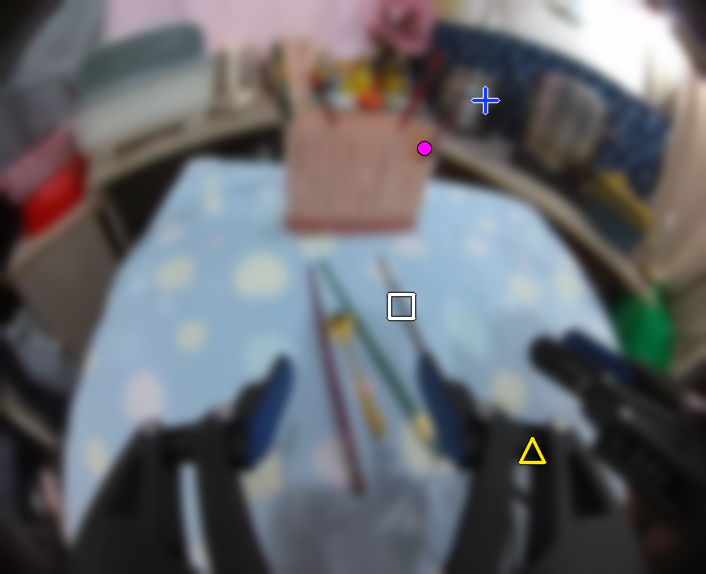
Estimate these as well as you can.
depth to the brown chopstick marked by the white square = 28 cm
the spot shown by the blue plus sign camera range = 71 cm
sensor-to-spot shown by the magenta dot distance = 32 cm
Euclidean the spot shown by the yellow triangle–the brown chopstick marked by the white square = 22 cm
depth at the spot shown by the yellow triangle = 6 cm
